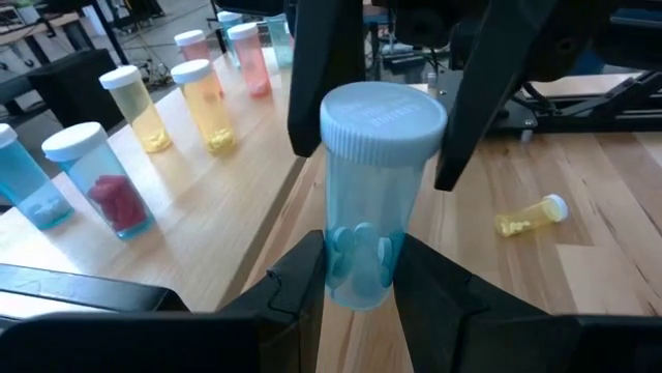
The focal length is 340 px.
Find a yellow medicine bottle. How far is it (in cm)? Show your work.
Position in the image: (193, 77)
Edge pixels: (188, 62), (228, 148)
Size in pixels = sqrt((228 - 188)^2 + (148 - 62)^2) = 95 px
Physical size ≈ 6.4 cm
Depth = focal length * physical size / size in pixels = 340 * 6.4 / 95 = 22.9 cm
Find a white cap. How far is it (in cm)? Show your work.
Position in the image: (383, 119)
Edge pixels: (321, 124), (445, 124)
Size in pixels = 445 - 321 = 124 px
Physical size ≈ 2.7 cm
Depth = focal length * physical size / size in pixels = 340 * 2.7 / 124 = 7.4 cm
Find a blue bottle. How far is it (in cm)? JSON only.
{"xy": [28, 190], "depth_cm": 19.2}
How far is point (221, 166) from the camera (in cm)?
23.1
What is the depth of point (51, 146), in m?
0.154
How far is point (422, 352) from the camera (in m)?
0.079
